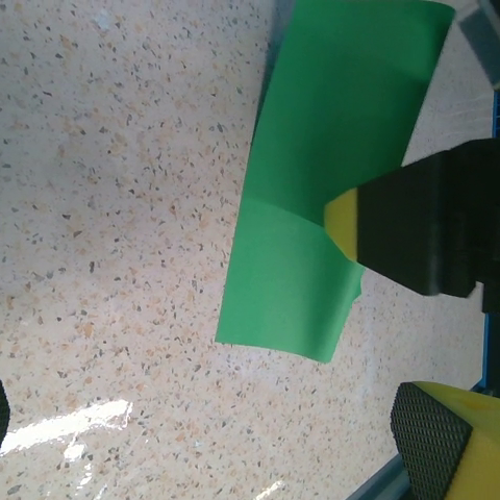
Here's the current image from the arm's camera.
Q1. how far up or down should you move the gripper, in its own frame, to line up on the sheet seen at (330, 155)?
A1. Roughly 1.6 cm up.

Q2. Need depth of the sheet seen at (330, 155) from the camera.
A2. 22.9 cm from the camera.

Q3. State whether the sheet seen at (330, 155) appears left or right of the gripper.
A3. Right for the sheet seen at (330, 155).

